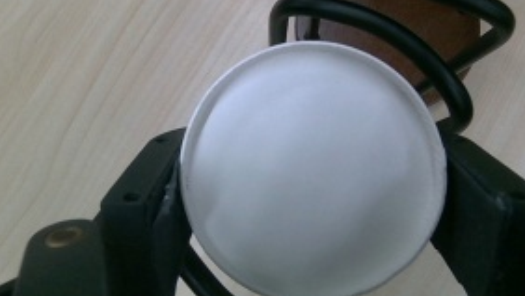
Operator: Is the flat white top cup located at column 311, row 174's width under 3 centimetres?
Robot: no
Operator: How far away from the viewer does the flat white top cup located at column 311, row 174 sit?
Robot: 8.3 centimetres
